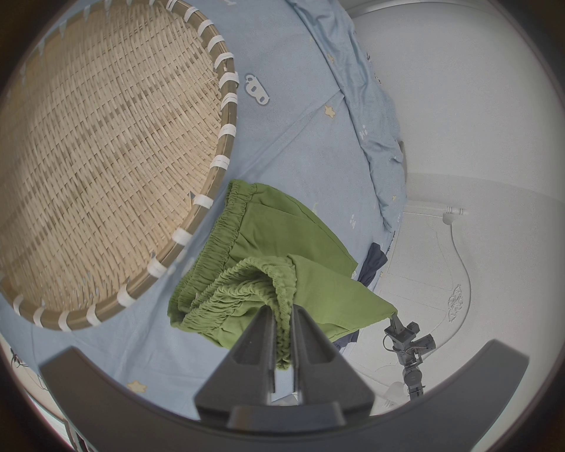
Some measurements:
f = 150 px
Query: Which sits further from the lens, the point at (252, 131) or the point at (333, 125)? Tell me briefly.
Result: The point at (333, 125).
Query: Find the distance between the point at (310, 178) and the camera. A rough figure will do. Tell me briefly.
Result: Approximately 274 mm.
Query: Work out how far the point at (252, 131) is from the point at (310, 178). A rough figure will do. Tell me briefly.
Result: That's roughly 136 mm.
